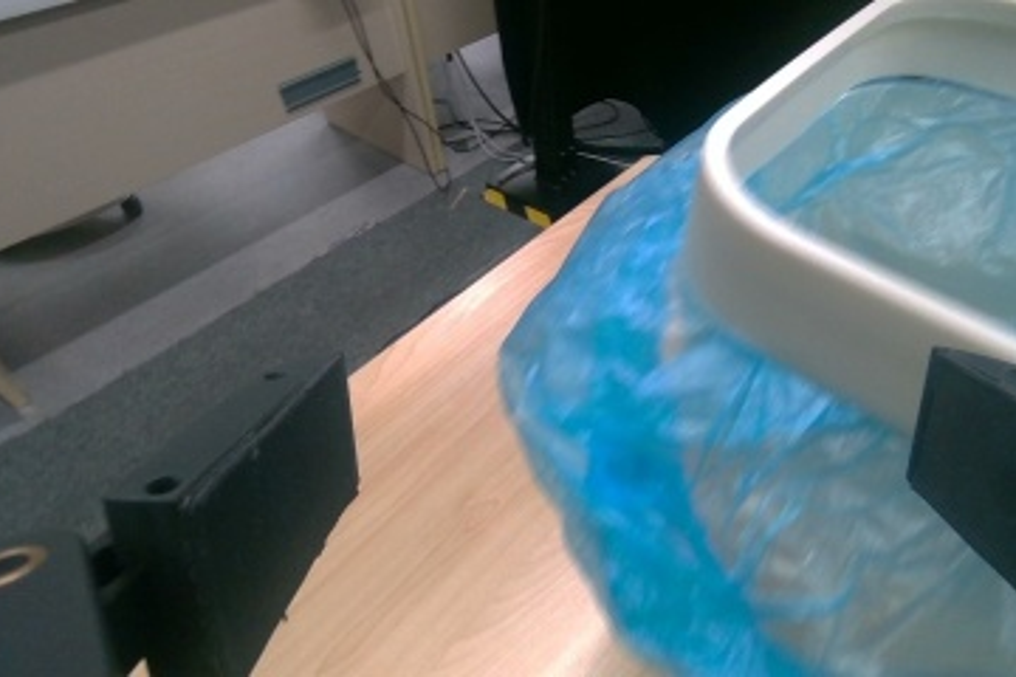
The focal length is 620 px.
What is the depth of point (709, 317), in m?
0.154
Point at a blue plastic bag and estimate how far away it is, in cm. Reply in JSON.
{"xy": [704, 458], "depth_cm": 14.4}
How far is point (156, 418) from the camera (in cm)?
124.3
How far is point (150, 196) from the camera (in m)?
1.783
